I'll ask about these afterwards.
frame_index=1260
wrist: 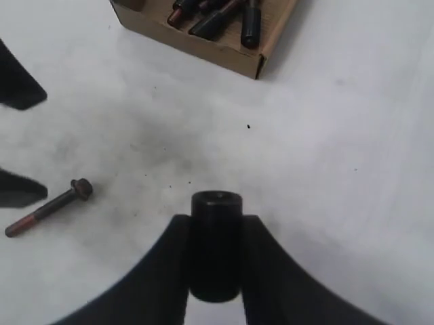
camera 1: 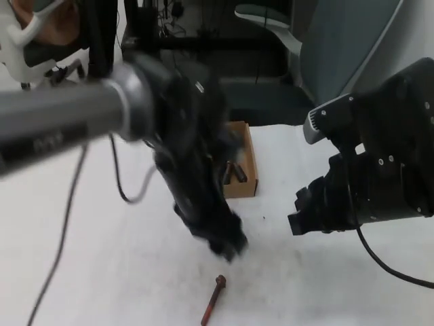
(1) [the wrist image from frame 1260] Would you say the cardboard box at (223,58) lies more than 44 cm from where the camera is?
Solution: Nope
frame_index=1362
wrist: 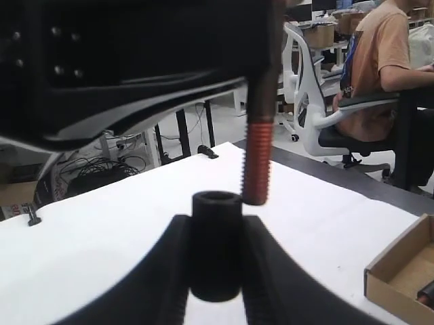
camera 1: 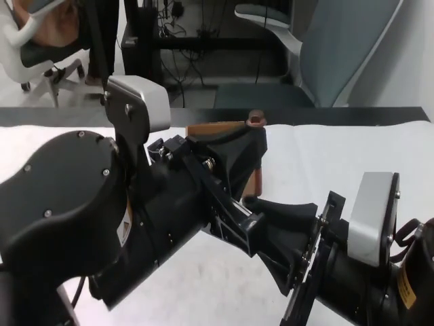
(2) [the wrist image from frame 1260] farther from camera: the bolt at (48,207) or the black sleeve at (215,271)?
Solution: The bolt
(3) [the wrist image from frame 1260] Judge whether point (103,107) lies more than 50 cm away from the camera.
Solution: Nope
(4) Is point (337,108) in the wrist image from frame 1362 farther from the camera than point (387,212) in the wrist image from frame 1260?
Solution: Yep
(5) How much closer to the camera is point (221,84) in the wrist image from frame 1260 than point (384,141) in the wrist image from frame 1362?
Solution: 131.0 cm
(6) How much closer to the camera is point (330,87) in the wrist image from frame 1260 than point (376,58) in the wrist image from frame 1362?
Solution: 100.4 cm
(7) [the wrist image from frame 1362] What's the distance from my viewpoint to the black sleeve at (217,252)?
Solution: 10.7 cm
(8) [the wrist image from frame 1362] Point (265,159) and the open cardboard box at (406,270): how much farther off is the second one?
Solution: 30.9 cm
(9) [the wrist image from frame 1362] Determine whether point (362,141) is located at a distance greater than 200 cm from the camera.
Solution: Nope
